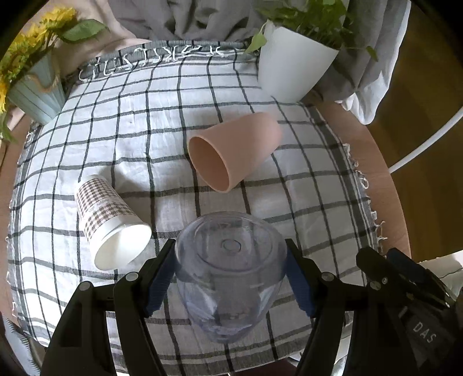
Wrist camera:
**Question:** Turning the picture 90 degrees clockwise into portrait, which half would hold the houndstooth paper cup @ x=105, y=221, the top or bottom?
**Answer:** top

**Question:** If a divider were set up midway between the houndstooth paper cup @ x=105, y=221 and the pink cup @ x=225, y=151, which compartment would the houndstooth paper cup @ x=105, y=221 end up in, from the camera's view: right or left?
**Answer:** left

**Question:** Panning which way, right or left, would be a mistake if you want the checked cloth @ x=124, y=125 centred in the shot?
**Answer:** right

